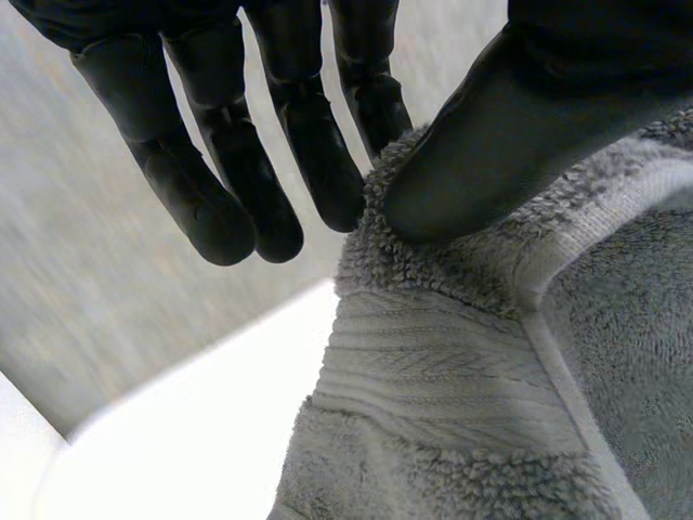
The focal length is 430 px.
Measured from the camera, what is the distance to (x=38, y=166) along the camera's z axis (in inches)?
20.99

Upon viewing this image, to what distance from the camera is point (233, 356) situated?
0.60m

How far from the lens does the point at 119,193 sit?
57.3 cm

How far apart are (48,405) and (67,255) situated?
0.22 metres

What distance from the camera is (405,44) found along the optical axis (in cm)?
66.4

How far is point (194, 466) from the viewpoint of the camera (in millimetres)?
421

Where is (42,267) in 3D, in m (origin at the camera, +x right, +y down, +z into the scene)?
(-0.407, 0.005, 0.562)

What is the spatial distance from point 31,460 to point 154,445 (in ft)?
0.57

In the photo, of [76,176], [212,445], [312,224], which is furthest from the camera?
[312,224]

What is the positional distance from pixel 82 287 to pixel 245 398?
0.29m

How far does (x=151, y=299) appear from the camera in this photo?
2.034 feet

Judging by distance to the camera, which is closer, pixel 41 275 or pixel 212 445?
pixel 212 445

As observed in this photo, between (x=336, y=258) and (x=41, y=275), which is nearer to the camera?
(x=41, y=275)

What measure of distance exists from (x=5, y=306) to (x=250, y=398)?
0.36 metres

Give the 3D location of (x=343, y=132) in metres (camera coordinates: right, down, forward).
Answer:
(-0.006, -0.206, 0.670)

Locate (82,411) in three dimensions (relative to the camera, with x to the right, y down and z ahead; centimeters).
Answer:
(-39.1, 21.8, 62.2)

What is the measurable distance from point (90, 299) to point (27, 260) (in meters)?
0.09

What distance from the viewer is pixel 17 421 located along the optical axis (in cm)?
54.3

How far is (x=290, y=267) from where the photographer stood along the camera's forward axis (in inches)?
26.92

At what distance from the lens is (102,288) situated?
594mm

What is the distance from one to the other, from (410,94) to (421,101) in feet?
0.07

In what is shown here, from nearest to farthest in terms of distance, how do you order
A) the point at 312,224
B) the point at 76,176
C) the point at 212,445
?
the point at 212,445 < the point at 76,176 < the point at 312,224

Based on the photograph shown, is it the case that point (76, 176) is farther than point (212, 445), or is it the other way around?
point (76, 176)
